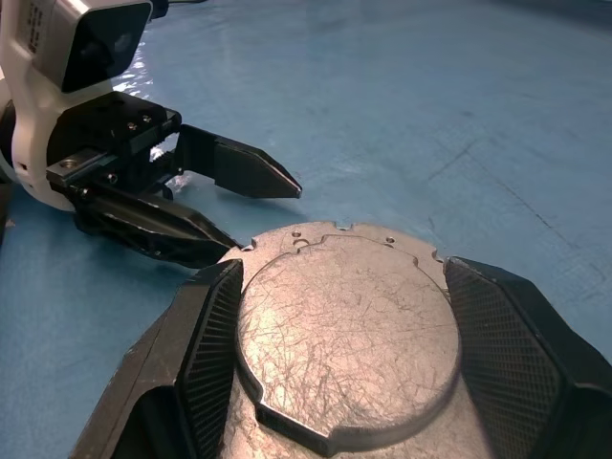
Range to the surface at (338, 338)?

89 mm

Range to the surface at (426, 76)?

357 mm

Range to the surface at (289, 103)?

330 mm

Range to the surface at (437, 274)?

105 mm

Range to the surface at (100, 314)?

166 mm

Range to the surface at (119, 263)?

188 mm

